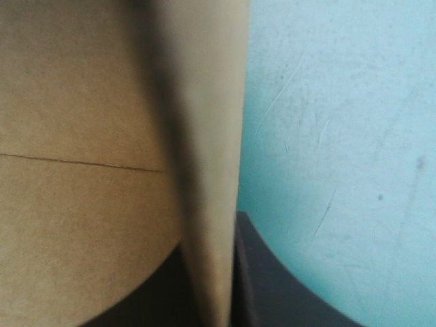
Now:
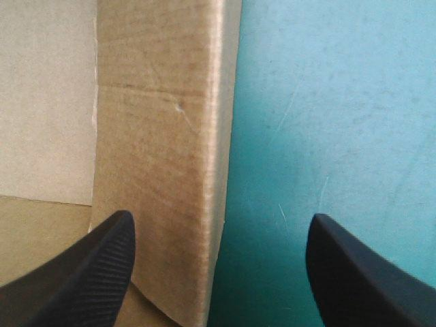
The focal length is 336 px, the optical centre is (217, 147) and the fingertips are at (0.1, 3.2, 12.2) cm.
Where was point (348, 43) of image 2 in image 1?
[349, 17]
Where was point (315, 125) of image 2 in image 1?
[319, 77]
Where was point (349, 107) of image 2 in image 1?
[348, 66]
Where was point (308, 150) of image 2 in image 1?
[312, 98]
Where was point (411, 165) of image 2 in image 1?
[397, 115]
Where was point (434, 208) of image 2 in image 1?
[416, 152]
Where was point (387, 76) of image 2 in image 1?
[380, 43]
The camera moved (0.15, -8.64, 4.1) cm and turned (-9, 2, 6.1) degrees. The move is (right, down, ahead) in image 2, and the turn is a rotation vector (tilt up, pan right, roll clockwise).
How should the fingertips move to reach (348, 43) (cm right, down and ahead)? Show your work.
Same point in image 1: (349, 17)
Lens distortion: small
Without the rotation = (349, 17) rotated by (9, -2, -6.1) degrees = (327, -60)
Disparity in y = -60 - 43 = -103 px
Pixels from centre = -60 - 147 = -207 px
Depth = (focal length * move down - pixels from centre * move ahead) / disparity = (336 * (-8.64) - (-207) * 4.1) / (-103) = (-2903.04 - (-848.7)) / (-103) = -2054.34 / (-103) = 19.9 cm
Right of the camera = (x - centre x) * depth / focal length = (348 - 217) * 19.9 / 336 = 7.8 cm
Down from the camera = (y - centre y) * depth / focal length = (43 - 147) * 19.9 / 336 = -6.2 cm
Offset = (right, down, depth) - fingertips = (7.8, -6.2, 19.9) - (0.1, 3.2, 12.2) = (7.7, -9.4, 7.7) cm
Would closing now pinch that exact spot? no
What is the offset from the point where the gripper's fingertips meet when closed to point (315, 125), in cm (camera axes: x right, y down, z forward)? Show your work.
Same point in image 1: (319, 77)
Lens distortion: small
Without the rotation = (319, 77) rotated by (9, -2, -6.1) degrees = (300, 10)
Disparity in y = 10 - 125 = -115 px
Pixels from centre = 10 - 147 = -137 px
Depth = (focal length * move down - pixels from centre * move ahead) / disparity = (336 * (-8.64) - (-137) * 4.1) / (-115) = (-2903.04 - (-561.7)) / (-115) = -2341.34 / (-115) = 20.4 cm
Right of the camera = (x - centre x) * depth / focal length = (315 - 217) * 20.4 / 336 = 5.9 cm
Down from the camera = (y - centre y) * depth / focal length = (125 - 147) * 20.4 / 336 = -1.3 cm
Offset = (right, down, depth) - fingertips = (5.9, -1.3, 20.4) - (0.1, 3.2, 12.2) = (5.8, -4.5, 8.2) cm
Would closing now pinch that exact spot? no
